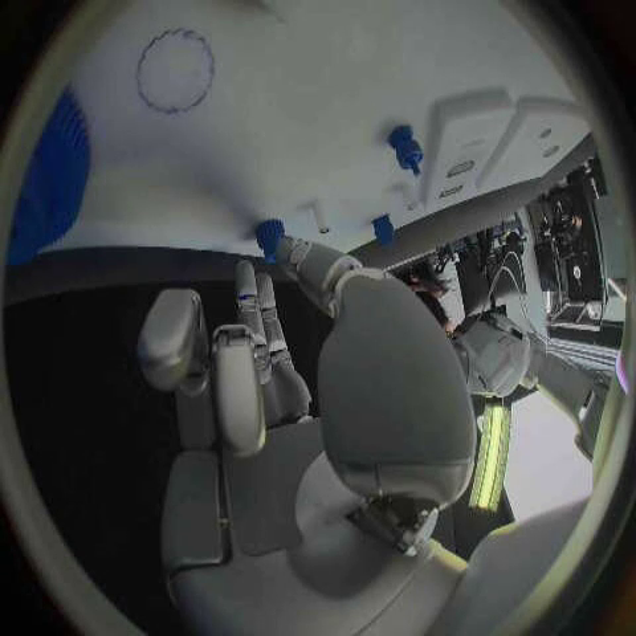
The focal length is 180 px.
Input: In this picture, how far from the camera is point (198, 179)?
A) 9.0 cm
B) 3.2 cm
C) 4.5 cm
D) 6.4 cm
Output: D) 6.4 cm
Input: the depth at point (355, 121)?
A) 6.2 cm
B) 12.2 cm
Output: A) 6.2 cm
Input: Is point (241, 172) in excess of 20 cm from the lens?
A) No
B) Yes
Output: A) No
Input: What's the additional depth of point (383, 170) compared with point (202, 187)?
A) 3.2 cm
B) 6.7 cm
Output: A) 3.2 cm
